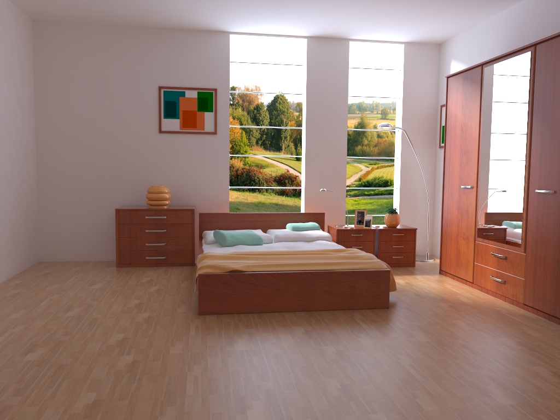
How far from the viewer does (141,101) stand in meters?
5.39

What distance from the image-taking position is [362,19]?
498 centimetres

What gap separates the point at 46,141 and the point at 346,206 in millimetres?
4510

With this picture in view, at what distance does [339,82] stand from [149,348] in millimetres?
4009

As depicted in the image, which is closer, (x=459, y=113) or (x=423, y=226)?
(x=459, y=113)

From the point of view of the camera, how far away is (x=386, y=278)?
12.0ft

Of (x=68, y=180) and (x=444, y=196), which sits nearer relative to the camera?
(x=444, y=196)

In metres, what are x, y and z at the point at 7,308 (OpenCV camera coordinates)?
(-1.99, 0.72, 3.55)

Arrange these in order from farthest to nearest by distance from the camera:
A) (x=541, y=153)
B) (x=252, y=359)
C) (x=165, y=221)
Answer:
(x=165, y=221) > (x=541, y=153) > (x=252, y=359)

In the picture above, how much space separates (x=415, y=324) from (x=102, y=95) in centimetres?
405

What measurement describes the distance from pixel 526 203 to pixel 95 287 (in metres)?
3.58

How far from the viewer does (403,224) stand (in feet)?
19.7

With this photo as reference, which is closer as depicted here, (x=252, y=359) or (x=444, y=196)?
(x=252, y=359)

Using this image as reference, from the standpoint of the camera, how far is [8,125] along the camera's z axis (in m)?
4.51

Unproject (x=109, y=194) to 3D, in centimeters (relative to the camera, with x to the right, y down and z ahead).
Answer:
(-191, -17, 541)

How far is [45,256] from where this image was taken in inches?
211

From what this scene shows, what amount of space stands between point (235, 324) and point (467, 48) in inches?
158

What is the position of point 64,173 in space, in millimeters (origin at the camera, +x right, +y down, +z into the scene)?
(-2365, -399, 5316)

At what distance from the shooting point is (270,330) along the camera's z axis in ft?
10.3

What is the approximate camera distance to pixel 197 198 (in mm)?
5571

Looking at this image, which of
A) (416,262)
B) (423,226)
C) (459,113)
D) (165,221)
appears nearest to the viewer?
(459,113)

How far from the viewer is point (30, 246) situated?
5081mm

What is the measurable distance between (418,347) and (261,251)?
1.66m
